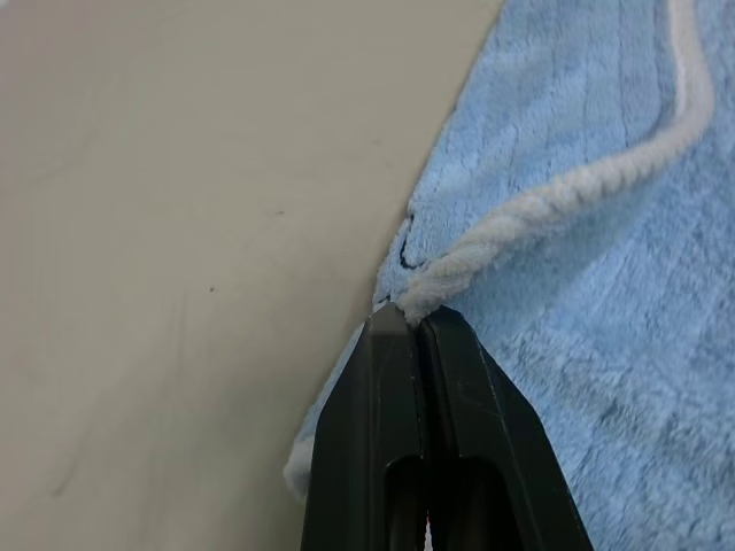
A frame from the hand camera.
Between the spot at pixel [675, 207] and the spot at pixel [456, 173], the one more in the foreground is the spot at pixel [675, 207].
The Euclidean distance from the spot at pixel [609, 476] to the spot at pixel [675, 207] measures 0.077 m.
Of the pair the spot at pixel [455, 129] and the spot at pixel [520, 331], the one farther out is the spot at pixel [455, 129].
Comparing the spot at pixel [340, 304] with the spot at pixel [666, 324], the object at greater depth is the spot at pixel [340, 304].
